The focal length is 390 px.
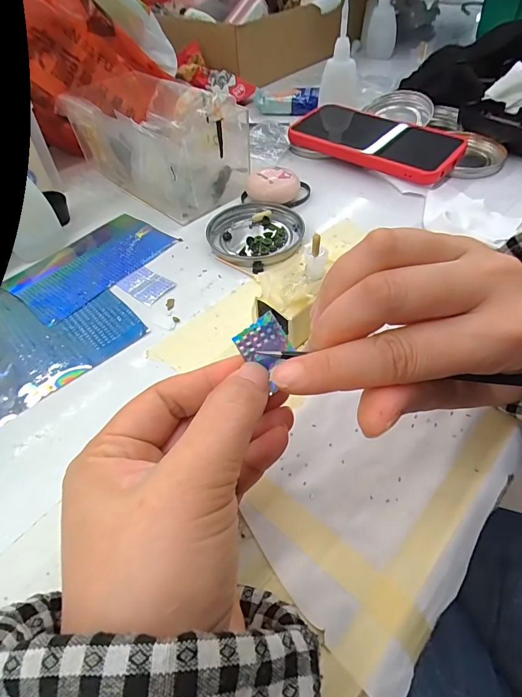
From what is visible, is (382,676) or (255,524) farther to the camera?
(255,524)

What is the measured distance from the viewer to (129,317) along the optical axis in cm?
27.4

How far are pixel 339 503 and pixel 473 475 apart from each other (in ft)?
0.224

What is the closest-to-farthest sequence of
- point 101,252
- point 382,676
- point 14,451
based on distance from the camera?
point 382,676, point 14,451, point 101,252

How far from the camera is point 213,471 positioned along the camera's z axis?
116 millimetres

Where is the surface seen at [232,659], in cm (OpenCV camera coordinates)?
(-0.6, 6.9, 8.7)

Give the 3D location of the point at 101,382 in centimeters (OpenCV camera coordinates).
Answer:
(-9.8, 2.1, 23.9)

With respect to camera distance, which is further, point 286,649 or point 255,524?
point 255,524

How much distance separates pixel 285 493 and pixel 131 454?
83 mm

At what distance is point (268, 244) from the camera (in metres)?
0.316

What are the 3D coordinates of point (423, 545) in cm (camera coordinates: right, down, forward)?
(7.2, 8.8, 17.3)

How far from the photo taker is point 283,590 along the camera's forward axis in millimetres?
163

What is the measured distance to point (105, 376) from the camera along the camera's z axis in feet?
0.792

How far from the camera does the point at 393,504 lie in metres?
0.184

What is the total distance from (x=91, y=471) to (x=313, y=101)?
0.504 meters

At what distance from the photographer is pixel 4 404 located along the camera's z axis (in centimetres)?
23.1

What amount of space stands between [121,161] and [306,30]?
378 mm

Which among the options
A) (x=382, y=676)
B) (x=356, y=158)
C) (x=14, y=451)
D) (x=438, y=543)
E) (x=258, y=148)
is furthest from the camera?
(x=258, y=148)

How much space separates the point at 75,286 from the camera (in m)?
0.297

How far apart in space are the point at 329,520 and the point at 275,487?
29 mm

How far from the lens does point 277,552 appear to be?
17.2cm

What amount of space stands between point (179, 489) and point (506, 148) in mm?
446

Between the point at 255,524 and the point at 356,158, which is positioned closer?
the point at 255,524
